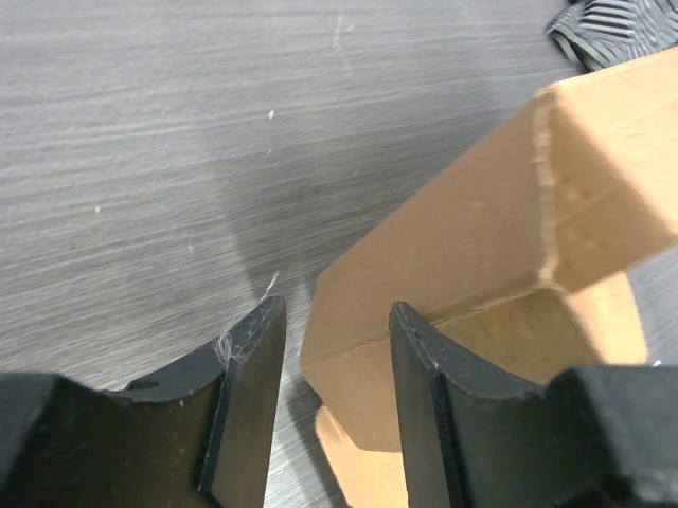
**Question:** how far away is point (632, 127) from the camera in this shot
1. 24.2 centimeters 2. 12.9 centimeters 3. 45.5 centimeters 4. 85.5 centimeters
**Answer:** 2. 12.9 centimeters

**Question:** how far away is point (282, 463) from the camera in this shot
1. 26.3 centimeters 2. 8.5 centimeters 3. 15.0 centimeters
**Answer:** 1. 26.3 centimeters

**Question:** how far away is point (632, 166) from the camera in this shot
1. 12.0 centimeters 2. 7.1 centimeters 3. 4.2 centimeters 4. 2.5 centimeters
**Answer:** 1. 12.0 centimeters

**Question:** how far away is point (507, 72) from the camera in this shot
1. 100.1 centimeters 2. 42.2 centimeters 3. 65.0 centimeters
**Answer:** 2. 42.2 centimeters

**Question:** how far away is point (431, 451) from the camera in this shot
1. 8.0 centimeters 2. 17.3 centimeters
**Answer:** 1. 8.0 centimeters

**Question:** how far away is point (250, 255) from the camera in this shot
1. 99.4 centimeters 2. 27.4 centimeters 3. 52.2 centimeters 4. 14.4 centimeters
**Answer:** 2. 27.4 centimeters

